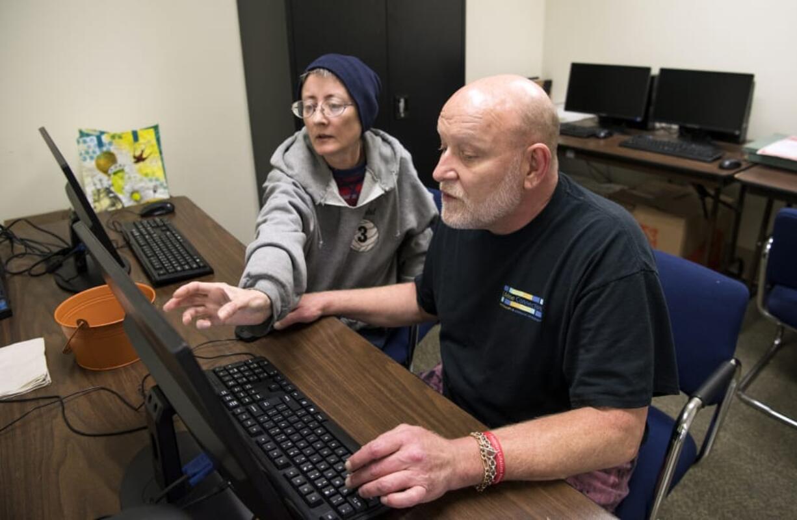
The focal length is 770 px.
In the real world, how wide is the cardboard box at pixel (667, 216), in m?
0.387
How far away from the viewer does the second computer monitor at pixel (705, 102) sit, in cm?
319.6
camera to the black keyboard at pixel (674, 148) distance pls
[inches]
121.2
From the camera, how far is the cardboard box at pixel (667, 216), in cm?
318.4
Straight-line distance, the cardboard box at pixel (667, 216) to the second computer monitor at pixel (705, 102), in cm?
49.8
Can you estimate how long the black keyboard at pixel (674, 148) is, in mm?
404
